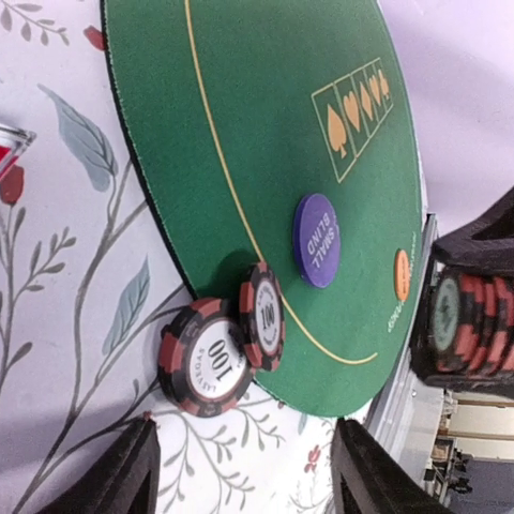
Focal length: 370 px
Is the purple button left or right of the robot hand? Right
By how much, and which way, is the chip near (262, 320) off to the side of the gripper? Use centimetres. Right by 0.6 centimetres
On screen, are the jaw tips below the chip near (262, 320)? Yes
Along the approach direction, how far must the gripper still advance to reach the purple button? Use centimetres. 9.9 centimetres
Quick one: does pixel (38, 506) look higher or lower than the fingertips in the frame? Lower
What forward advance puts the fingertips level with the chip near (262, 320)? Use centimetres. 3.9 centimetres
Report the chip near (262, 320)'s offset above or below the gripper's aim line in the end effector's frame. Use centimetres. Up by 1.3 centimetres
